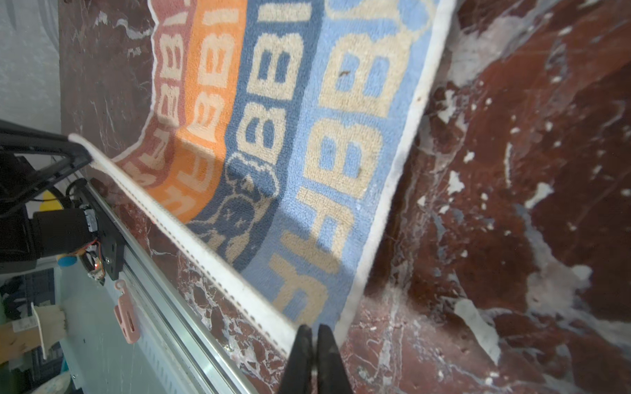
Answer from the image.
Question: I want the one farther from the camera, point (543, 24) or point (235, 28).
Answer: Point (235, 28).

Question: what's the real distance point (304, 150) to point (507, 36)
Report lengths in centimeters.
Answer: Approximately 9.7cm.

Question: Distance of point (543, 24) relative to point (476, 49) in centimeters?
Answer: Approximately 2.0cm.

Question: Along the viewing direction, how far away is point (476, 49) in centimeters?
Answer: Approximately 10.0cm.

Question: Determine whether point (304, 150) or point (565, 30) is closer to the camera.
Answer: Point (565, 30).

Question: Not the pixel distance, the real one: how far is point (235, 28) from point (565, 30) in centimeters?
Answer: Approximately 17.0cm.

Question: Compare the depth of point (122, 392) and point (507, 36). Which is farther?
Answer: Point (122, 392).

